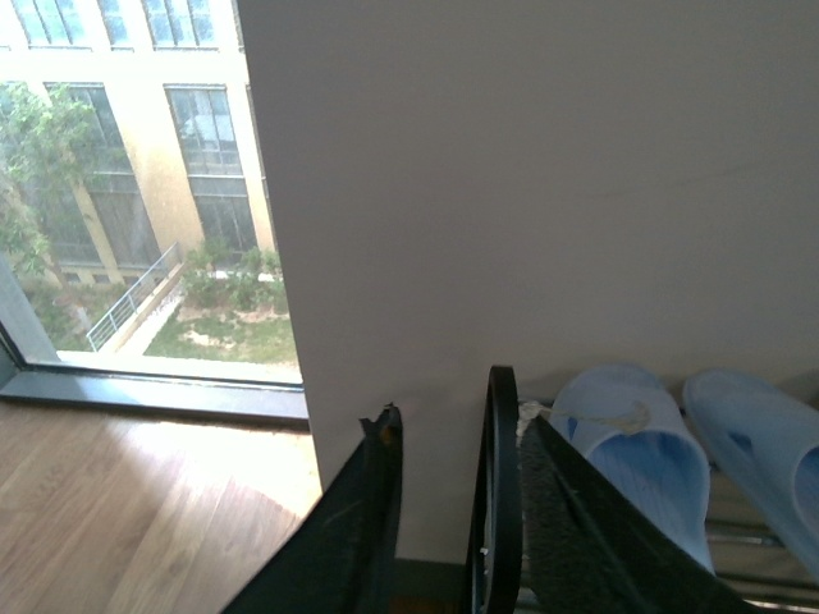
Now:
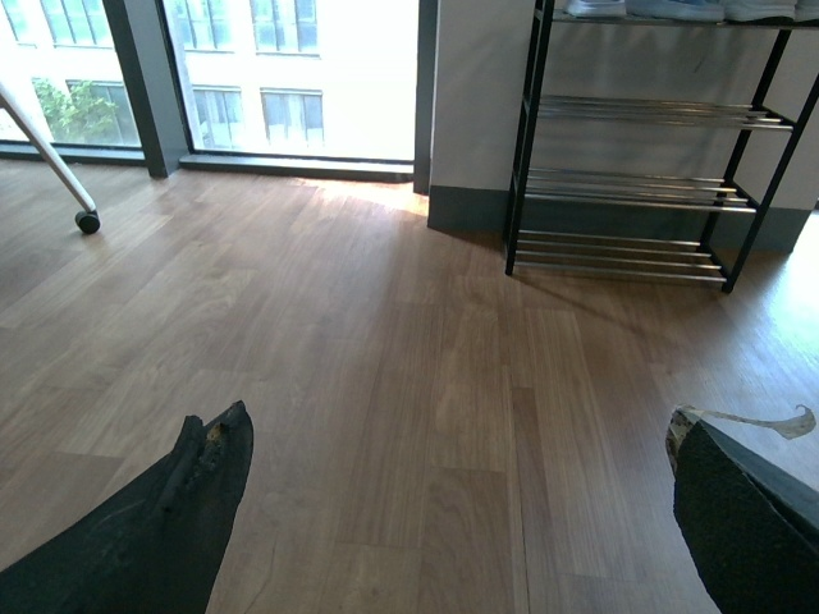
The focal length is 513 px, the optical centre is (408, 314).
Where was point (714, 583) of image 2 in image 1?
on the gripper
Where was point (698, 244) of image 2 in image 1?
hidden
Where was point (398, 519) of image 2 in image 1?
out of view
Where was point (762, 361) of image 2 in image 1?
hidden
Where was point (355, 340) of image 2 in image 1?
hidden
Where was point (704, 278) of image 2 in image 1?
hidden
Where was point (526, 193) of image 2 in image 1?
hidden
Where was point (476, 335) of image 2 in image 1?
hidden
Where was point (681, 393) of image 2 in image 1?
hidden
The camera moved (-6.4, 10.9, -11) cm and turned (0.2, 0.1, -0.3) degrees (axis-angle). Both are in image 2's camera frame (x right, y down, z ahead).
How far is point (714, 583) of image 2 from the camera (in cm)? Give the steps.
In image 1: it moves with the camera, so can't triangulate
Depth ~ 8.4 cm
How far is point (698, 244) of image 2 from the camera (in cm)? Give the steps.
In image 1: hidden, so can't triangulate
Depth ~ 128.9 cm
